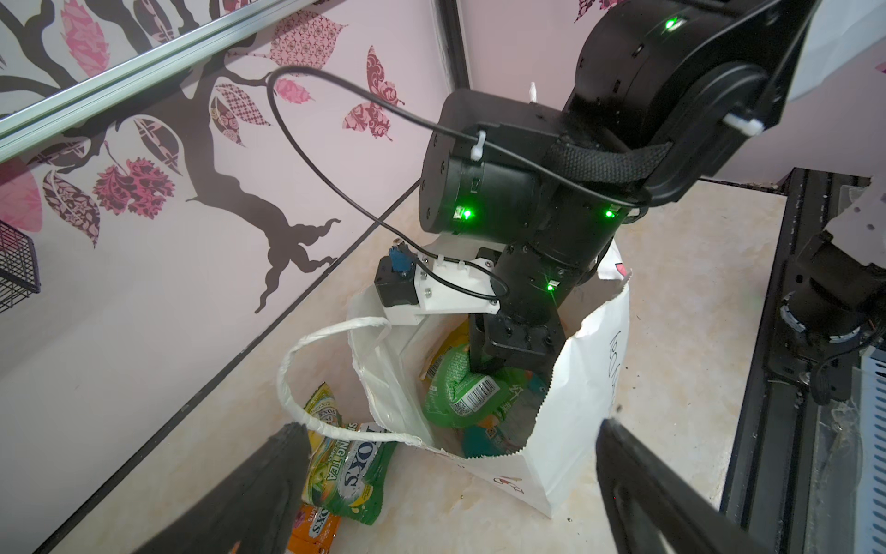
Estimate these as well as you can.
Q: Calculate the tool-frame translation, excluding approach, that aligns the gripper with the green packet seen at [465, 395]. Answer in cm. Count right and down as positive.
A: [1.9, 13.5]
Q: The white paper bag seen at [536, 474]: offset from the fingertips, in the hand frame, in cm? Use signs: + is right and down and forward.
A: [5.9, 11.4, 5.9]
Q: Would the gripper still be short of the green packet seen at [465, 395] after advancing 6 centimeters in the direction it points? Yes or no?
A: yes
